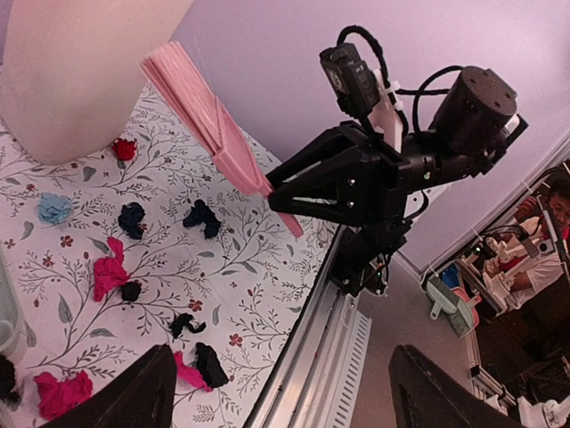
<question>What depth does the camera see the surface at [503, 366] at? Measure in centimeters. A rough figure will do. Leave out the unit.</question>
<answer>294</answer>
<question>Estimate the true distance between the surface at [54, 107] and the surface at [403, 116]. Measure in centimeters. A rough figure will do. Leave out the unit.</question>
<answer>36</answer>
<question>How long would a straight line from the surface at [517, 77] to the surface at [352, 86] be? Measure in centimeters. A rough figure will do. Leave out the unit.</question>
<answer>63</answer>
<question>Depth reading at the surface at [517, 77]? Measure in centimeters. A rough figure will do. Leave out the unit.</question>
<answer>51</answer>
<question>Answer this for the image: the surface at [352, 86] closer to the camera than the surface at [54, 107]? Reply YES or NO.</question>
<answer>YES</answer>
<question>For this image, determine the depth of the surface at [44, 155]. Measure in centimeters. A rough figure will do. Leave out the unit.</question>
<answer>31</answer>
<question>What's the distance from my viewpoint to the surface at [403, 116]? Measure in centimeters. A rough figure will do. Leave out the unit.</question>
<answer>21</answer>
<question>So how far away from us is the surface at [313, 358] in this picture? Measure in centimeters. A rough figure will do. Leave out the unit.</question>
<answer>38</answer>
